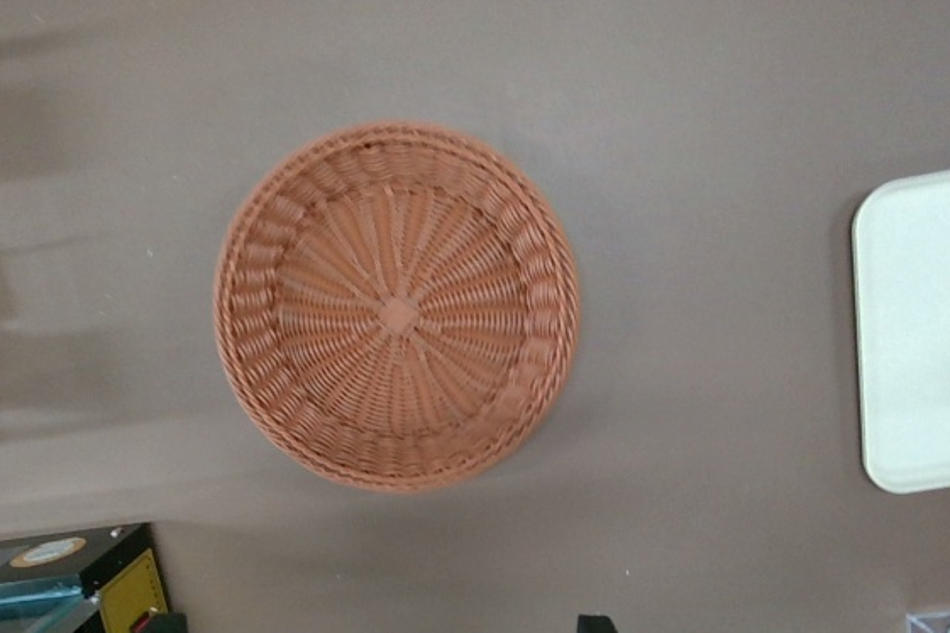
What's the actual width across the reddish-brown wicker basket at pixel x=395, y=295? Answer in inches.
Maybe 11.4 inches.
